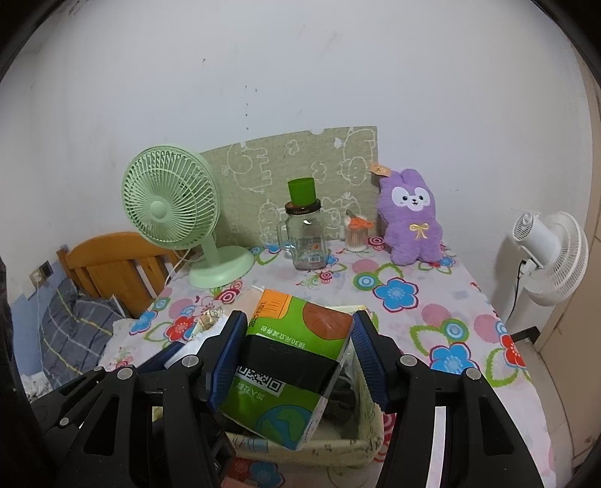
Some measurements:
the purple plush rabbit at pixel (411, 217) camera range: 42.4 cm
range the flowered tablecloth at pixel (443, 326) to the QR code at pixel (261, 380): 31.5 cm
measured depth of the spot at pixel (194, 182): 34.6 cm
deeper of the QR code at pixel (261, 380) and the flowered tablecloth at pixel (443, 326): the flowered tablecloth
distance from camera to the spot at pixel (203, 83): 41.5 cm
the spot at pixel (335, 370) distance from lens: 9.4 cm
